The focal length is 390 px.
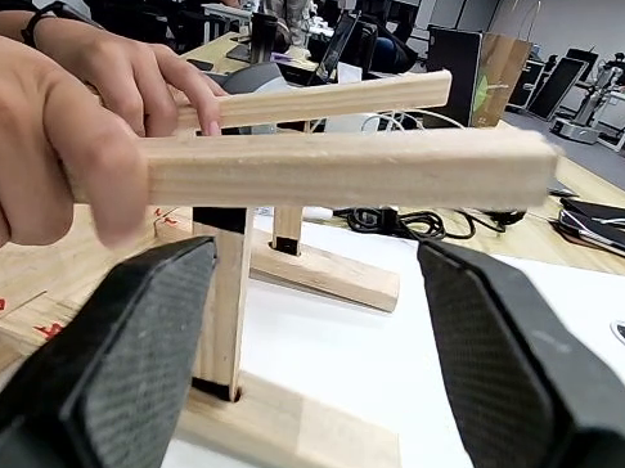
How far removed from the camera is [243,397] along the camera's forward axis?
0.730 ft

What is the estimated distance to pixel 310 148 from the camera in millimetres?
112

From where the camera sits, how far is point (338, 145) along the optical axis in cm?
11.0

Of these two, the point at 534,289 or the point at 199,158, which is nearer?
the point at 534,289

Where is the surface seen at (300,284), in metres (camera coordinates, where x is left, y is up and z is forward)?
(0.011, -0.047, 0.358)

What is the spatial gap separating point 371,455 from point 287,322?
0.13 metres

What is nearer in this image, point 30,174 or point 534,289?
point 534,289

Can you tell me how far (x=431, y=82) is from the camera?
0.24 meters

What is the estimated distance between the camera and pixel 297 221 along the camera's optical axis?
13.66 inches

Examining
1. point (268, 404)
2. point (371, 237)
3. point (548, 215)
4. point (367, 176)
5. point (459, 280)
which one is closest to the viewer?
point (459, 280)

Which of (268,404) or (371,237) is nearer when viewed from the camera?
(268,404)

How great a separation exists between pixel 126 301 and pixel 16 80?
10.2 centimetres

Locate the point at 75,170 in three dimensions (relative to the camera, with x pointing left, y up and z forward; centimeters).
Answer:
(7.4, 2.0, 12.5)

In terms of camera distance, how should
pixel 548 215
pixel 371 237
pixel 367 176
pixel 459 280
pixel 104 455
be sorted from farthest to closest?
pixel 548 215
pixel 371 237
pixel 367 176
pixel 459 280
pixel 104 455

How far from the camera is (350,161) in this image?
0.10 m

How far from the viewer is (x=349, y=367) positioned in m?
0.29

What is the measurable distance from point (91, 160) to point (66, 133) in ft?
0.04

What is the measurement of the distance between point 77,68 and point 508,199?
248 millimetres

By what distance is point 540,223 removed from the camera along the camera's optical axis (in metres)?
0.64

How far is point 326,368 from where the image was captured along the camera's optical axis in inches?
11.10

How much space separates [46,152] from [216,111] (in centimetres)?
14.0

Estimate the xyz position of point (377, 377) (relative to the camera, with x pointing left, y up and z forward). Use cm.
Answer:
(-4.8, -10.5, 28.4)

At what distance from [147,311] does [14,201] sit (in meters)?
0.09
